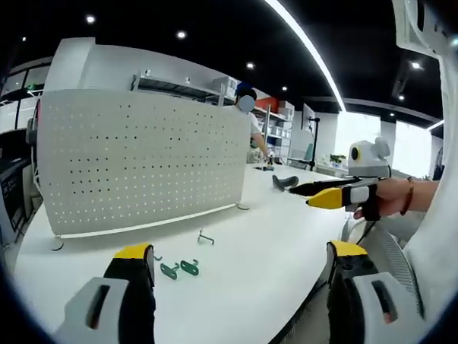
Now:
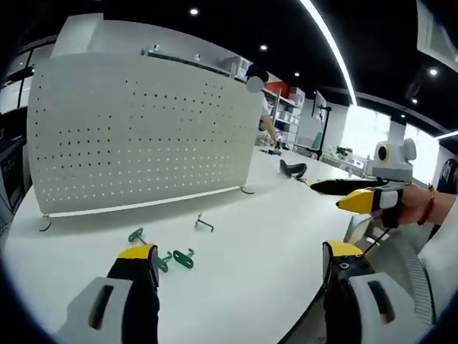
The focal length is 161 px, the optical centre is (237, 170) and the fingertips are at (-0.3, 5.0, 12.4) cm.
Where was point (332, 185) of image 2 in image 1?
[310, 187]
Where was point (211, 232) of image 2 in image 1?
[212, 245]
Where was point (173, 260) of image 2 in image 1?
[180, 269]
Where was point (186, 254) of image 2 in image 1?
[192, 263]
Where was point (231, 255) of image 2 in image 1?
[231, 263]
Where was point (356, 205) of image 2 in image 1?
[326, 202]
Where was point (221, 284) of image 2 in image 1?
[224, 287]
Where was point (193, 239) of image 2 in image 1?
[197, 251]
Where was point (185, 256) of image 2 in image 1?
[191, 265]
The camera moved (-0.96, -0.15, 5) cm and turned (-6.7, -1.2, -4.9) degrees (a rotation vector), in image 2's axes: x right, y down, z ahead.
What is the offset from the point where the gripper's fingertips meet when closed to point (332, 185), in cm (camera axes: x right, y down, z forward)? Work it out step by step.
In image 1: (310, 187)
Lens distortion: too large to triangulate
Depth ≈ 24.2 cm
Right of the camera ≈ 16.3 cm
Down from the camera ≈ 2.6 cm
Offset = (right, down, depth) - fingertips = (16.3, 2.6, 24.2) - (-0.3, 5.0, 12.4) = (16.6, -2.4, 11.8) cm
Between the fingers? no
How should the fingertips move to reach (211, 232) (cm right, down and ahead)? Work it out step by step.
In image 1: (212, 245)
Lens distortion: too large to triangulate
Depth ≈ 34.9 cm
Right of the camera ≈ -6.0 cm
Down from the camera ≈ 14.3 cm
Offset = (right, down, depth) - fingertips = (-6.0, 14.3, 34.9) - (-0.3, 5.0, 12.4) = (-5.7, 9.3, 22.5) cm
Between the fingers? no
